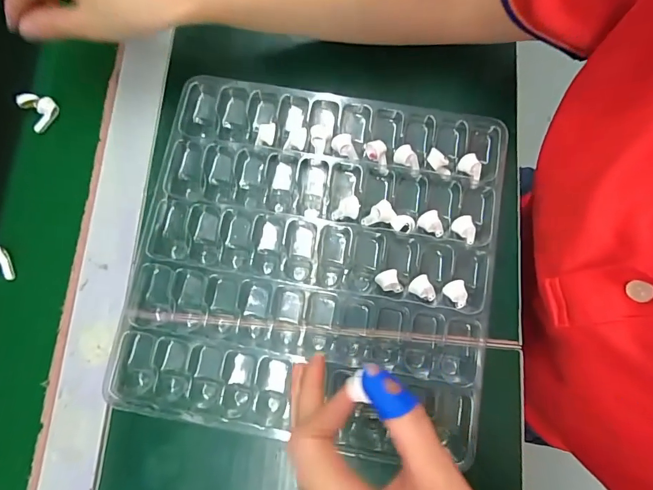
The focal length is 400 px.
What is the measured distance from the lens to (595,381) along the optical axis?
22.7 cm

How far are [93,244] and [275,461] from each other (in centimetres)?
21.8

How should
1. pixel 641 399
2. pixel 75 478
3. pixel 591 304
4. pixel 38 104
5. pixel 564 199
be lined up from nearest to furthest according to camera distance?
1. pixel 641 399
2. pixel 591 304
3. pixel 564 199
4. pixel 75 478
5. pixel 38 104

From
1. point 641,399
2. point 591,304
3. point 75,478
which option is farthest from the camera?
point 75,478

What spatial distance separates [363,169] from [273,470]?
0.23m

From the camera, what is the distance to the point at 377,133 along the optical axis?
318 millimetres

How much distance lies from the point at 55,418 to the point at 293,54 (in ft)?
1.13

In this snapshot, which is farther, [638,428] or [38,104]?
[38,104]

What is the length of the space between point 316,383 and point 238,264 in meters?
0.14

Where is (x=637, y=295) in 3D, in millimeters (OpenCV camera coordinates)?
(157, 25, 202)

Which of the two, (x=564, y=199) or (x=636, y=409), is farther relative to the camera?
(x=564, y=199)

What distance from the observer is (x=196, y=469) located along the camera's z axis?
0.29 meters

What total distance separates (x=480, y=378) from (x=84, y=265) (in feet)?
1.03

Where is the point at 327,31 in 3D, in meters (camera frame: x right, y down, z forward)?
(0.000, -0.165, 0.310)

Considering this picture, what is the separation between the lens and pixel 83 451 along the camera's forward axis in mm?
290

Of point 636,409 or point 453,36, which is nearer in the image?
point 636,409

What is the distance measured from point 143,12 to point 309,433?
28.5 cm

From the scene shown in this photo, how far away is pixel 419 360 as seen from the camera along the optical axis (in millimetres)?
295

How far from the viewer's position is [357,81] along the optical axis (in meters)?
0.37

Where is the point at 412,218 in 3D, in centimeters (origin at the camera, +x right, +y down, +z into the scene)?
(6.6, -2.0, 30.3)

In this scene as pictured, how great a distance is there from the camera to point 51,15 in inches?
11.13

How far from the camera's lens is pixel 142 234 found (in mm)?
320

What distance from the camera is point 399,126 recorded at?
0.31 metres
